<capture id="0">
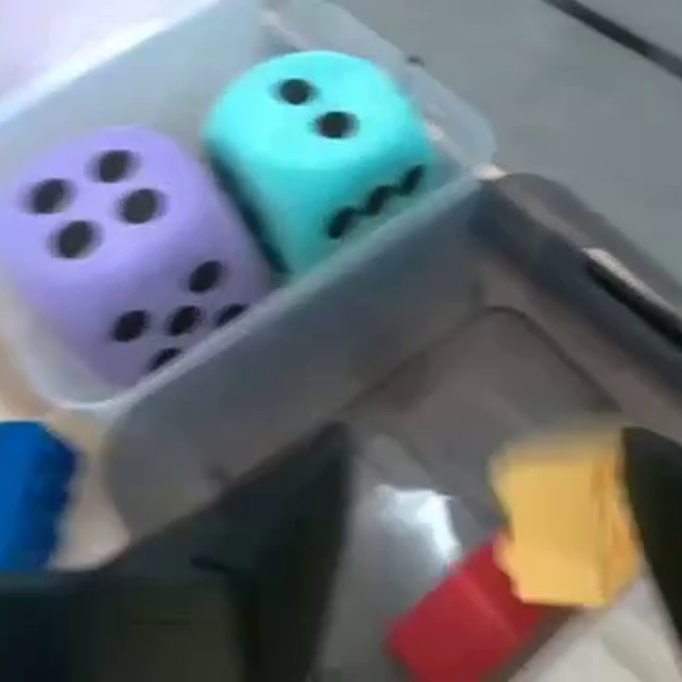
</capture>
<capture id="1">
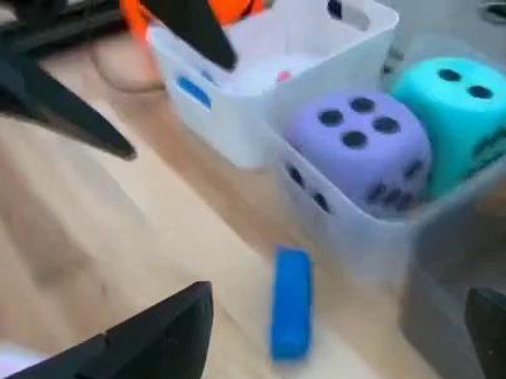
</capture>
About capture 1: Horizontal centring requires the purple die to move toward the left.
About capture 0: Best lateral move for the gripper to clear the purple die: right.
